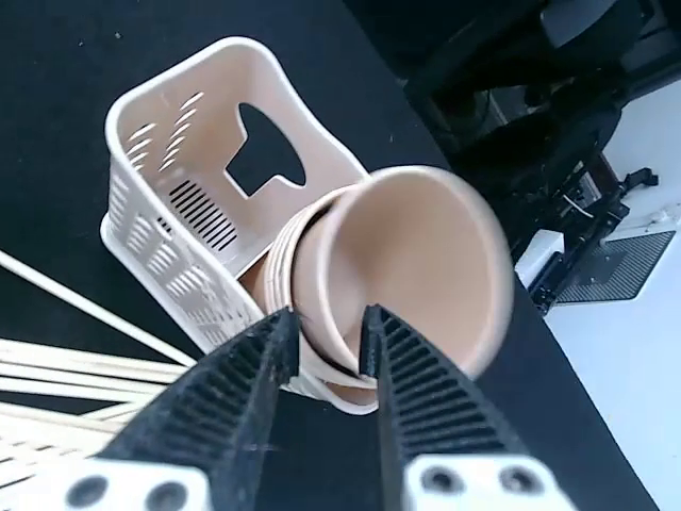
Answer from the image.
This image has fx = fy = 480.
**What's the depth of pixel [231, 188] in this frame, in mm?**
339 mm.

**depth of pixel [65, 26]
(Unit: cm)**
31.7 cm.

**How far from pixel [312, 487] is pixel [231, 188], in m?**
0.212 m.

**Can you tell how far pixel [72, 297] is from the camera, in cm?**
29.4 cm.

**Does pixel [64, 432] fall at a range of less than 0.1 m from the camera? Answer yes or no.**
No.

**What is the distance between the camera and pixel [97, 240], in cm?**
30.3 cm.

